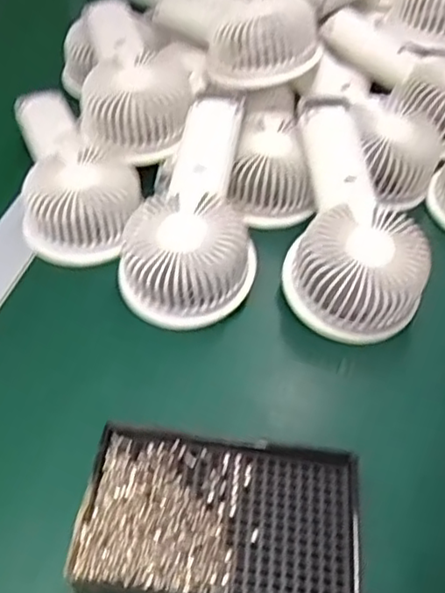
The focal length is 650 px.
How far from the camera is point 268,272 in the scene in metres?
0.471

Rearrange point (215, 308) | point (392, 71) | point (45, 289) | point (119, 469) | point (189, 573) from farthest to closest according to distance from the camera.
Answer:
1. point (392, 71)
2. point (45, 289)
3. point (215, 308)
4. point (119, 469)
5. point (189, 573)

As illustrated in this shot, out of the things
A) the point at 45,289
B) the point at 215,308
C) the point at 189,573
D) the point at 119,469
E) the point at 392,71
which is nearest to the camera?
the point at 189,573

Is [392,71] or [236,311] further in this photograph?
[392,71]

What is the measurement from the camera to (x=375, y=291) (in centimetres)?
40.3

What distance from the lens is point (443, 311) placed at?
47.9 cm

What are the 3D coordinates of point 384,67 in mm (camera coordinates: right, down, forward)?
(135, -190, 589)

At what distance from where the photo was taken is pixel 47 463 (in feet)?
1.723

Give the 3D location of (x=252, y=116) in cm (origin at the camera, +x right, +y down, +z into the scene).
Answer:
(2.2, -13.7, 52.9)

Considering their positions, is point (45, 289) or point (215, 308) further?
point (45, 289)

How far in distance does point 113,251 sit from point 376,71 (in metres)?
0.293

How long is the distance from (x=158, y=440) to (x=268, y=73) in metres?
0.301

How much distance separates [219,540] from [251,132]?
31.1 cm

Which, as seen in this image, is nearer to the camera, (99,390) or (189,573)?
(189,573)

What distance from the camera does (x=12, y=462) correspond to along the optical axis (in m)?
0.519

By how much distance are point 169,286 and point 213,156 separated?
4.05 inches

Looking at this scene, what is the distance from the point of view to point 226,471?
34.2 centimetres

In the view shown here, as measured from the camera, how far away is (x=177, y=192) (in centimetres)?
43.7

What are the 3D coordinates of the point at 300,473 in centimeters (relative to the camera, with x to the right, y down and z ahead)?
(4.2, 9.6, 34.6)

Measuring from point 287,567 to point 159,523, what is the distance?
6.7 centimetres

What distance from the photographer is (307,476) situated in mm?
345

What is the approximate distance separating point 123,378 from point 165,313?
0.110 metres

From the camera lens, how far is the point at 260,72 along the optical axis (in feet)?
1.681
